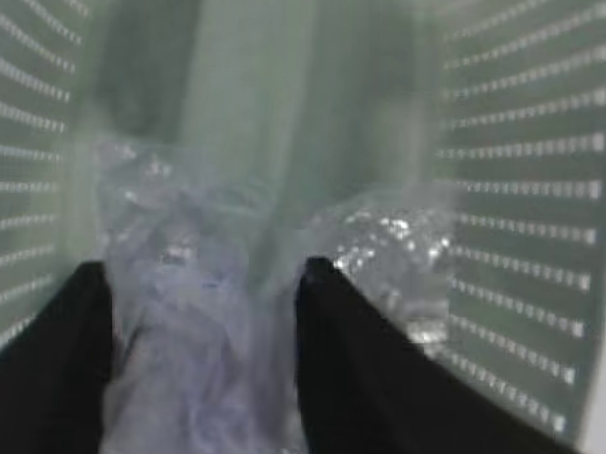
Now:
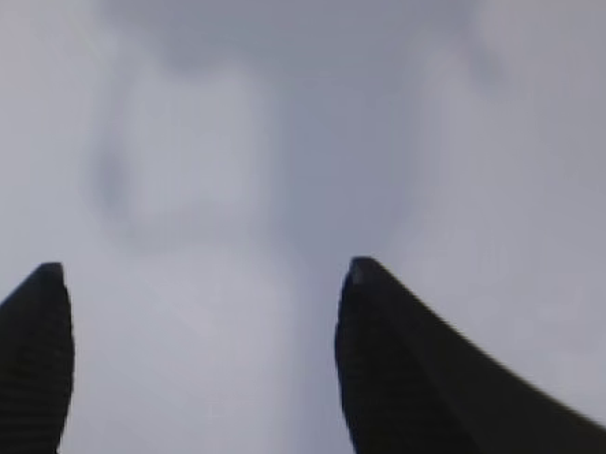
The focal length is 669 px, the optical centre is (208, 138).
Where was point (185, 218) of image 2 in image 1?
out of view
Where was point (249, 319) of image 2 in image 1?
out of view
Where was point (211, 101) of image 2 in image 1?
out of view
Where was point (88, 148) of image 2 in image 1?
out of view
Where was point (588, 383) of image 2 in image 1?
out of view
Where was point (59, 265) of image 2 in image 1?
on the gripper
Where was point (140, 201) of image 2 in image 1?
out of view
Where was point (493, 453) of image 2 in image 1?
on the gripper
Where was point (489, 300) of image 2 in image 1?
out of view
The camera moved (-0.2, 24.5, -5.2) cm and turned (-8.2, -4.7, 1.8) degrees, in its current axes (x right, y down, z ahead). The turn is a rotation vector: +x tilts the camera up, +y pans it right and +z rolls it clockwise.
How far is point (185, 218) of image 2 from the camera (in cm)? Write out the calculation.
Match in image 1: out of view, so can't triangulate
Estimated depth: about 32.0 cm
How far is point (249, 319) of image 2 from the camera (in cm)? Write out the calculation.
Match in image 1: out of view, so can't triangulate
Estimated depth: about 32.1 cm
